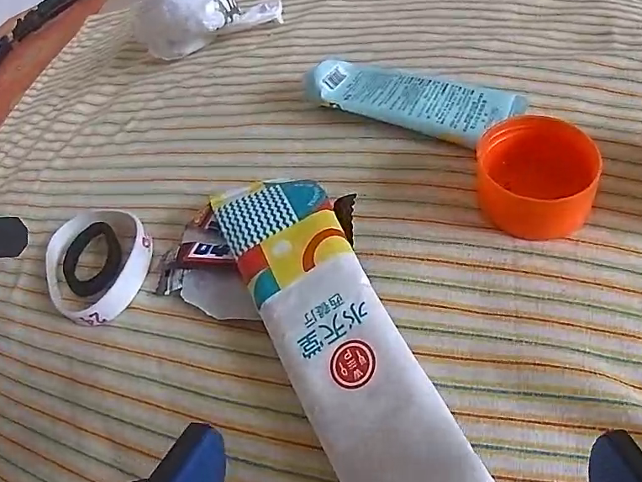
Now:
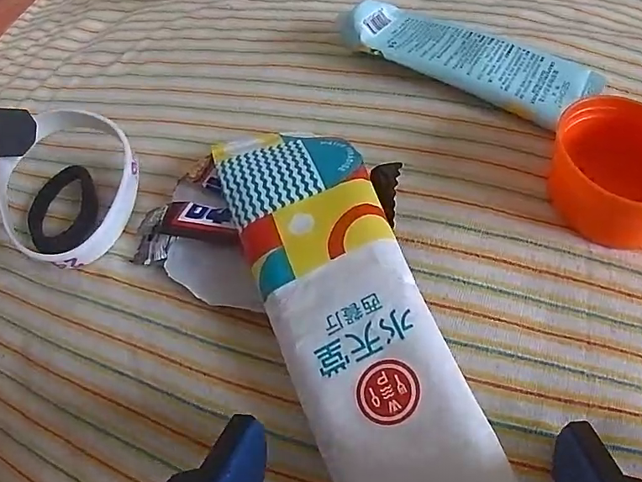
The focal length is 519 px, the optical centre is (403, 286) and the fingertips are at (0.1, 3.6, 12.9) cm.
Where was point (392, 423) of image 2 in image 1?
[357, 387]
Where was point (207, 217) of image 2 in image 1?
[210, 252]
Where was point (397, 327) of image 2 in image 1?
[355, 316]
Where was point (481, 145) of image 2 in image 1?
[423, 171]
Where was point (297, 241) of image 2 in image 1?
[279, 262]
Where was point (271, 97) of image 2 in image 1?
[253, 151]
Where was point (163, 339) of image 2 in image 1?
[182, 350]
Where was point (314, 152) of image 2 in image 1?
[289, 193]
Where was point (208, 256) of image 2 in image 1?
[214, 282]
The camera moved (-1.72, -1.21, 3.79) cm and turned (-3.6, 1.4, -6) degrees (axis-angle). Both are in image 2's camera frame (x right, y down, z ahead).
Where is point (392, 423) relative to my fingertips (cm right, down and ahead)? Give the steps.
Same point in image 1: (357, 387)
Lens distortion: small
Without the rotation = (357, 387) rotated by (3.6, -1.4, 6) degrees = (336, 348)
Disparity in y = 348 - 423 = -75 px
Pixels from centre = 348 - 286 = 62 px
Depth = (focal length × move down - pixels from centre × move ahead) / disparity = (519 × (-1.21) - 62 × 3.79) / (-75) = (-627.99 - 234.98) / (-75) = -862.97 / (-75) = 11.5 cm
Right of the camera = (x - centre x) × depth / focal length = (392 - 403) × 11.5 / 519 = -0.2 cm
Down from the camera = (y - centre y) × depth / focal length = (423 - 286) × 11.5 / 519 = 3.0 cm
From the fingertips = (right, down, depth) - fingertips = (-0.2, 3.0, 11.5) - (0.1, 3.6, 12.9) = (-0.3, -0.6, -1.4) cm
Between the fingers? yes
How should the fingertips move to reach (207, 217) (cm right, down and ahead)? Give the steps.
Same point in image 1: (210, 252)
Lens distortion: small
Without the rotation = (210, 252) rotated by (3.6, -1.4, 6) degrees = (200, 198)
Disparity in y = 198 - 217 = -19 px
Pixels from centre = 198 - 286 = -88 px
Depth = (focal length × move down - pixels from centre × move ahead) / disparity = (519 × (-1.21) - (-88) × 3.79) / (-19) = (-627.99 - (-333.52)) / (-19) = -294.47 / (-19) = 15.5 cm
Right of the camera ≈ -6.2 cm
Down from the camera ≈ -2.2 cm
From the fingertips = (right, down, depth) - fingertips = (-6.2, -2.2, 15.5) - (0.1, 3.6, 12.9) = (-6.3, -5.8, 2.6) cm
Between the fingers? no
